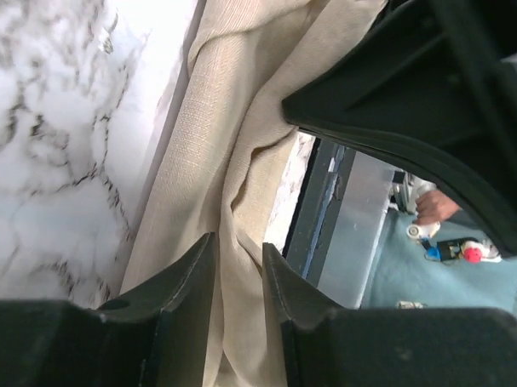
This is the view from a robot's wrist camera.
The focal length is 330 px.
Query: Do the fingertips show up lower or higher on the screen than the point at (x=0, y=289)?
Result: higher
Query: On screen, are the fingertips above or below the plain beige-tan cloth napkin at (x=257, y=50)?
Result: below
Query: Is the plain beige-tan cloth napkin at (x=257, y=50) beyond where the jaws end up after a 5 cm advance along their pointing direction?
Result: yes
